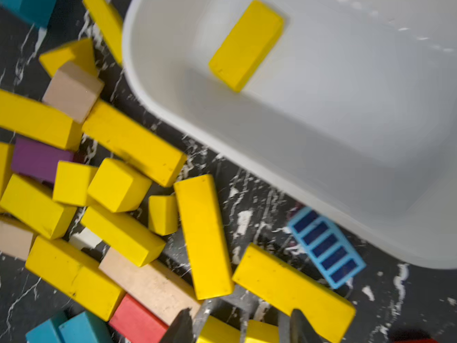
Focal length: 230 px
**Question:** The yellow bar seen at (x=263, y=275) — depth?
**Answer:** approx. 7.1 inches

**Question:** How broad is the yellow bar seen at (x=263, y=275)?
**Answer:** approx. 1.3 inches

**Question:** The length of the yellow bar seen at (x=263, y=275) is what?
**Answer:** approx. 3.6 inches

